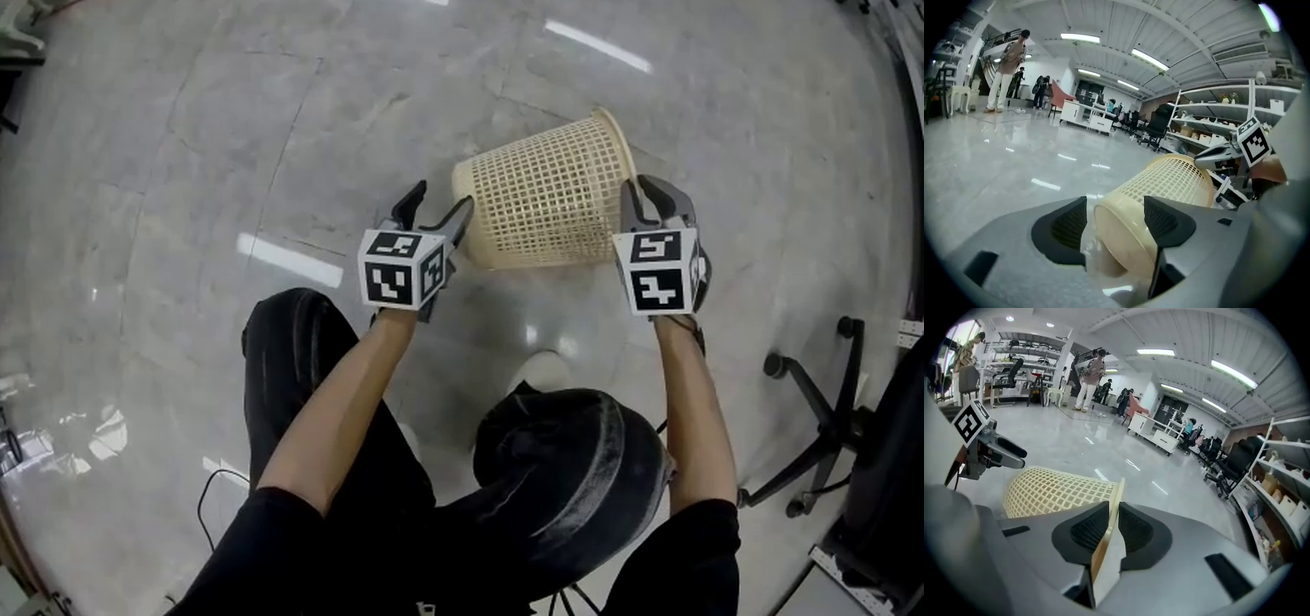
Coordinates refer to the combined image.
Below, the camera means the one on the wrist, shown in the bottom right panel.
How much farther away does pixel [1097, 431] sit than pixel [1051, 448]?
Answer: 63.8 cm
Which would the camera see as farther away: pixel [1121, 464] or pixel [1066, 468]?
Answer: pixel [1121, 464]
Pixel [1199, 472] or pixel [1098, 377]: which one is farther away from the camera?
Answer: pixel [1098, 377]
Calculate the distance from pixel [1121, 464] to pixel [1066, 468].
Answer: 41.1 cm
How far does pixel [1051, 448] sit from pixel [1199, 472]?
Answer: 244.3 cm
